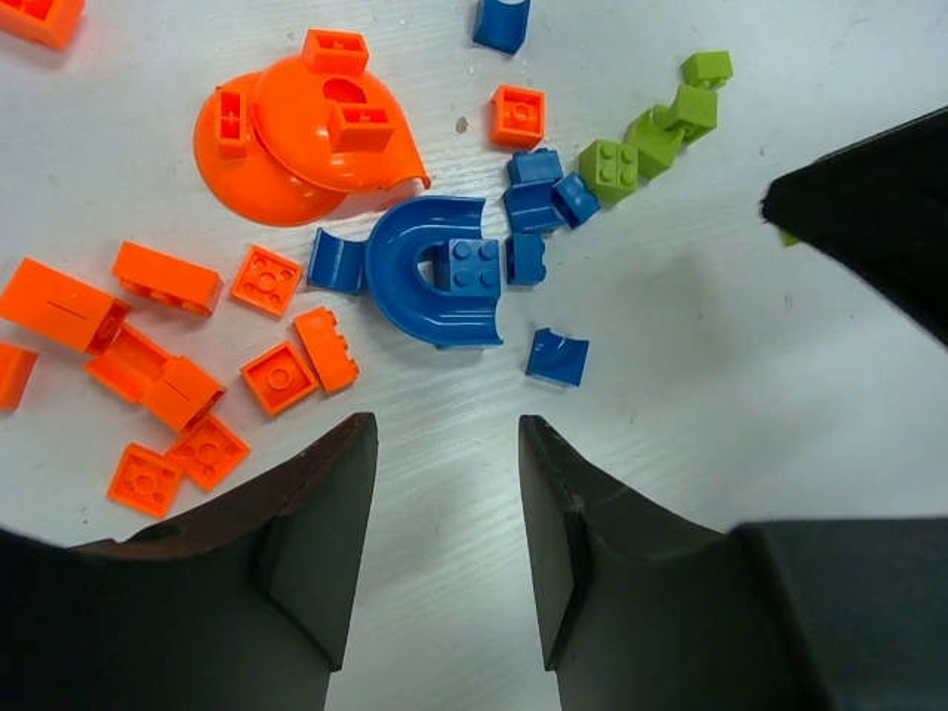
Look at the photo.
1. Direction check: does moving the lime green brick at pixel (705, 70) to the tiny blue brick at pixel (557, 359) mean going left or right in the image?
left
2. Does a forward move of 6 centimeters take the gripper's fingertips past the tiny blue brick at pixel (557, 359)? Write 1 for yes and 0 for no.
1
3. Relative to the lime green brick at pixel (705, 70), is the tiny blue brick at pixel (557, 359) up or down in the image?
down
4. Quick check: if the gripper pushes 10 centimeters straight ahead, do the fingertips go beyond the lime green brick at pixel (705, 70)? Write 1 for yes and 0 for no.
0
